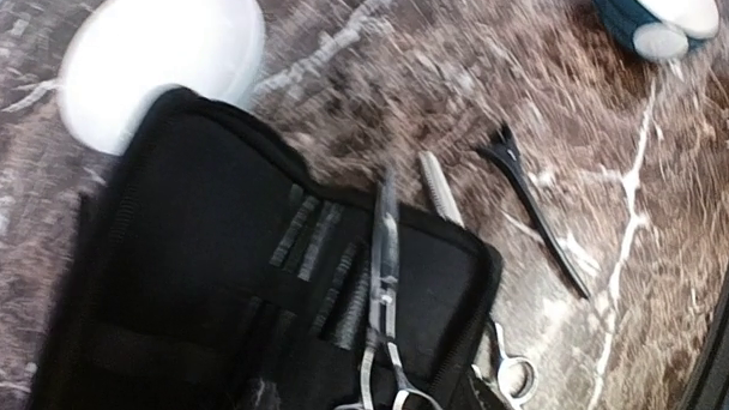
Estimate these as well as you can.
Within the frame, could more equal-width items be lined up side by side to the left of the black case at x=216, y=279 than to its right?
no

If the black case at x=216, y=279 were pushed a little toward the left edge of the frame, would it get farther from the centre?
yes

